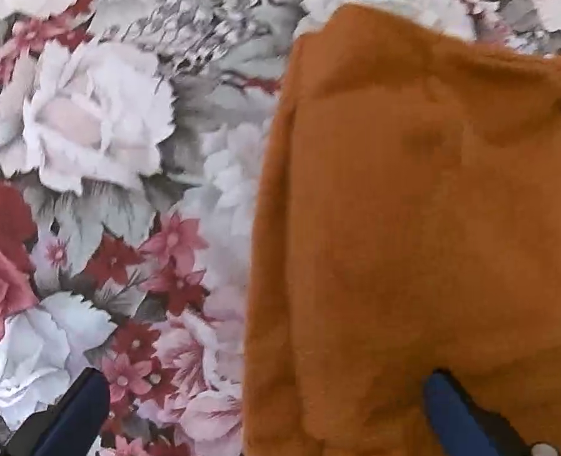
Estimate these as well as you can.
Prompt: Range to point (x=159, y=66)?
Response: 149 millimeters

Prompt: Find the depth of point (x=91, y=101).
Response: 141 millimeters

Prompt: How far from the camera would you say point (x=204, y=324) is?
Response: 137 millimeters

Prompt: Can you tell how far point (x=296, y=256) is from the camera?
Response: 122 millimeters

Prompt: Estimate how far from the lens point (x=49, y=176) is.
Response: 134 millimeters

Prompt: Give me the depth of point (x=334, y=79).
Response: 120 millimeters

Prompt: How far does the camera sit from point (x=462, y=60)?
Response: 123 millimeters

